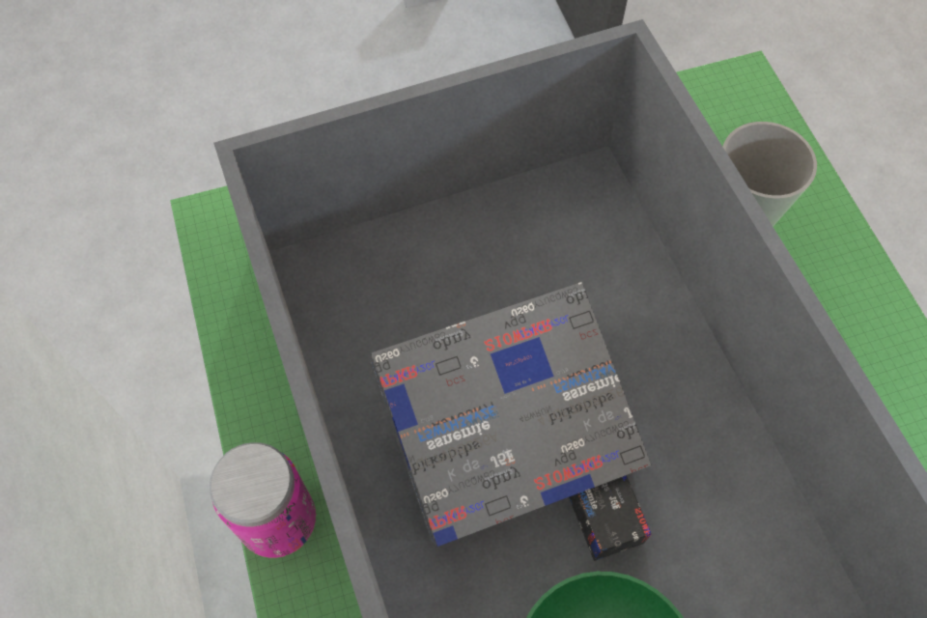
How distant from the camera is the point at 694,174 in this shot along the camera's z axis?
798mm

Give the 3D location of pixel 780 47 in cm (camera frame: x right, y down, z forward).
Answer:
(74.3, -61.2, 211.8)

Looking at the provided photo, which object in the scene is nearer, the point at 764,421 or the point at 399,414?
the point at 399,414

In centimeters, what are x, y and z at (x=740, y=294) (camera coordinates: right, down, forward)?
(24.1, -1.2, 78.9)

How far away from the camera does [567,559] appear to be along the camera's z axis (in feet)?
2.53

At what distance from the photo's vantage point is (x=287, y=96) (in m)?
2.04

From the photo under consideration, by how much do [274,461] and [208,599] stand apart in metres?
0.98

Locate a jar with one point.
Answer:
(263,499)

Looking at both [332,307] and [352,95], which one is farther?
[352,95]

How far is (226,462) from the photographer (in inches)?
27.12

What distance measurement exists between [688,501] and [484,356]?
22.6 centimetres

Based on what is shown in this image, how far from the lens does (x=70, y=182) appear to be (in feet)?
6.34

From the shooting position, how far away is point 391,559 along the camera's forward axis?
76.9 centimetres

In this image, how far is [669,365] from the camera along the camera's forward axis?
852 mm

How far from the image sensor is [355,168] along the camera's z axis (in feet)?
2.76

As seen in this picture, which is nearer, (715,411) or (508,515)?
(508,515)

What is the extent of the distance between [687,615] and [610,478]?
0.13 m

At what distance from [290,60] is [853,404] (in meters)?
1.70
